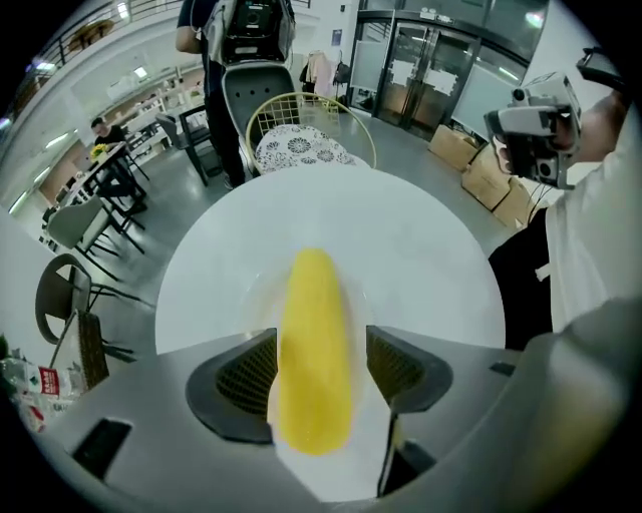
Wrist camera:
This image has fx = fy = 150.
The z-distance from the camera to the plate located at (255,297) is six inches.
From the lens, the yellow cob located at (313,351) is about four inches away.
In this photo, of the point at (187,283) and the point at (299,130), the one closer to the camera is the point at (187,283).
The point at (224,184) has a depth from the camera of fifty inches.
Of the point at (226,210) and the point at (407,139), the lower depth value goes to the point at (226,210).
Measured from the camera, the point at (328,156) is twenty-four inches away.
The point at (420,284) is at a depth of seven inches.
